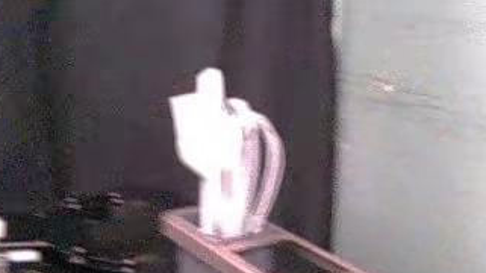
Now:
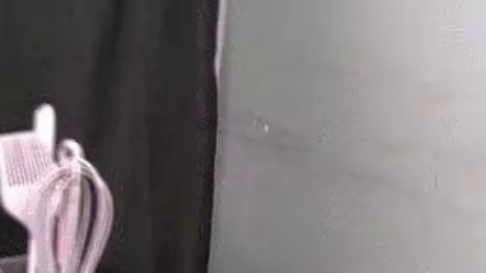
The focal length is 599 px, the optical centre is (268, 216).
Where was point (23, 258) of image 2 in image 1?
[194, 209]
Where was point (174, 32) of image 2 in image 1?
[293, 0]
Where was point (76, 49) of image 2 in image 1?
[203, 25]
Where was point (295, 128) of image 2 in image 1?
[419, 85]
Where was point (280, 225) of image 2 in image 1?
[406, 183]
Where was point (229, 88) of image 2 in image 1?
[348, 51]
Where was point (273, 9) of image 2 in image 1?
out of view
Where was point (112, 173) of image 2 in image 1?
hidden
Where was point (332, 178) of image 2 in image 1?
[459, 133]
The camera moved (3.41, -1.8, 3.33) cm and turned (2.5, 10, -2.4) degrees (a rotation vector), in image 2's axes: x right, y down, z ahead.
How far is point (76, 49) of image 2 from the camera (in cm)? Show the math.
Match in image 1: (203, 25)
Lens distortion: small
Without the rotation = (203, 25) rotated by (-2.5, -10, 2.4) degrees = (104, 43)
Shift in x = 104 - 76 = 28 px
Pixels from centre = 104 - 268 = -164 px
Depth = (focal length · move right - pixels from centre · move ahead) / shift = (599 · 3.41 - (-164) · 3.33) / 28 = (2042.59 - (-546.12)) / 28 = 2588.71 / 28 = 92.5 cm
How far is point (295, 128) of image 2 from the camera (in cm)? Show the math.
Match in image 1: (419, 85)
Lens distortion: small
Without the rotation = (419, 85) rotated by (-2.5, -10, 2.4) degrees = (315, 120)
Shift in x = 315 - 295 = 20 px
Pixels from centre = 315 - 268 = 47 px
Depth = (focal length · move right - pixels from centre · move ahead) / shift = (599 · 3.41 - 47 · 3.33) / 20 = (2042.59 - 156.51) / 20 = 1886.08 / 20 = 94.3 cm
